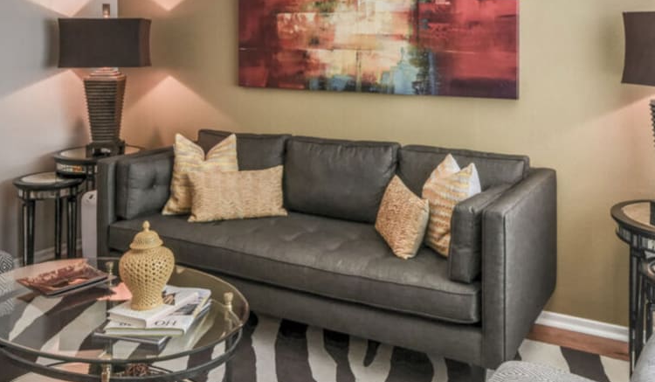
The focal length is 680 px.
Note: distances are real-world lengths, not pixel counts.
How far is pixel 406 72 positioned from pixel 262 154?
93 centimetres

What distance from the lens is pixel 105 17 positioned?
4243 millimetres

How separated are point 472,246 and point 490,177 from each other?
658 millimetres

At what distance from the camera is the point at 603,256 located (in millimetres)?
3258

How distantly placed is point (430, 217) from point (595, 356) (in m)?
1.00

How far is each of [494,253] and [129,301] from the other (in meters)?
1.34

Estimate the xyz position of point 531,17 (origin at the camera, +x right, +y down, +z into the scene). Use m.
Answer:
(1.01, -0.86, 3.28)

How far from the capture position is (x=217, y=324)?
7.56 feet

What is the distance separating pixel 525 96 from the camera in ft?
11.0

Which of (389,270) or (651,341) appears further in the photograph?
(389,270)

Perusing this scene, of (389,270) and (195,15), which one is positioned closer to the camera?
(389,270)

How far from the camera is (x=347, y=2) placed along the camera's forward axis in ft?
12.5

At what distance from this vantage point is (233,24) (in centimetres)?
432

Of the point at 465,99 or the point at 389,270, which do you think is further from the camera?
the point at 465,99

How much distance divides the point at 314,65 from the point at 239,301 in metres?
1.91

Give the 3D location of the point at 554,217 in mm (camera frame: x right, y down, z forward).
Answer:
(1085, 126, 3216)

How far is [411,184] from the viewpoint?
3436 millimetres

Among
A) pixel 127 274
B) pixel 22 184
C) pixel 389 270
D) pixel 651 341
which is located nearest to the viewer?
pixel 651 341

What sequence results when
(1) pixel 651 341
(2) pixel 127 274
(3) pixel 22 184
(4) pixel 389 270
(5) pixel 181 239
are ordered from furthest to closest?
(3) pixel 22 184, (5) pixel 181 239, (4) pixel 389 270, (2) pixel 127 274, (1) pixel 651 341

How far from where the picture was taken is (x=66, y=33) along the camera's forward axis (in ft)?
13.7

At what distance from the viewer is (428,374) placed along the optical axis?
294cm

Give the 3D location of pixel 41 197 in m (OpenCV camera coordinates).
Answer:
(-1.65, 0.03, 4.06)

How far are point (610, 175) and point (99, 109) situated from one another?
3.02 m
